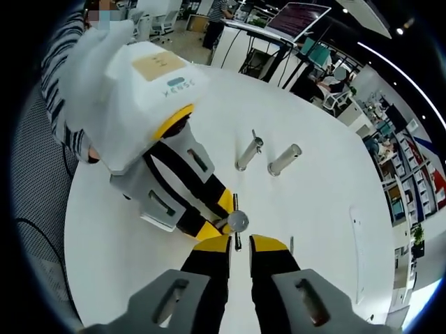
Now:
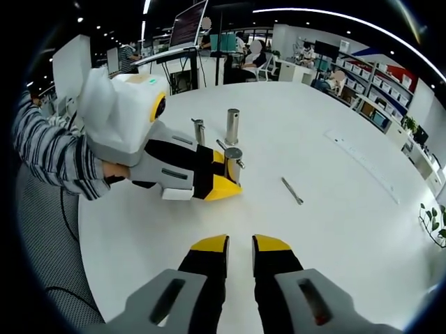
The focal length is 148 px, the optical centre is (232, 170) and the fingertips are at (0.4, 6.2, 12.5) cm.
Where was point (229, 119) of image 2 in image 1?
[286, 153]
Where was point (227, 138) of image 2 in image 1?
[272, 164]
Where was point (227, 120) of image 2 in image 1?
[284, 152]
